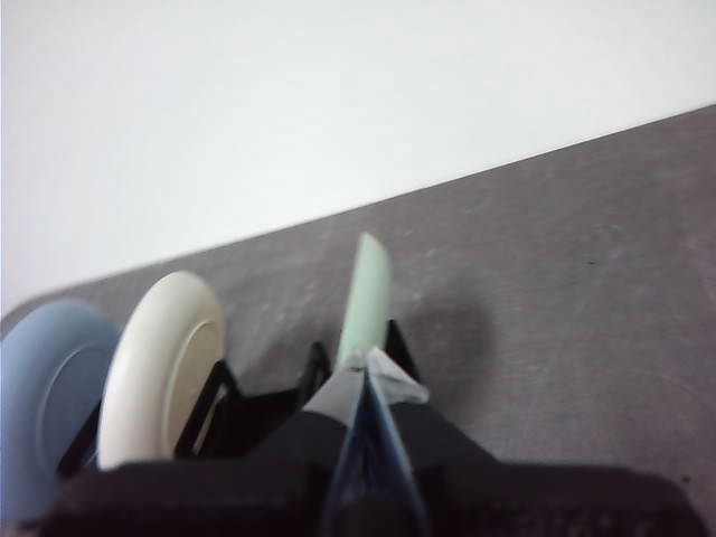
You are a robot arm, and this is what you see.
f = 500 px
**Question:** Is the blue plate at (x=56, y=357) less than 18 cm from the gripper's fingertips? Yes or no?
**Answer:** no

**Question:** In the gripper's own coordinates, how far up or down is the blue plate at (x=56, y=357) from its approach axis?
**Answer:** 15.3 cm down

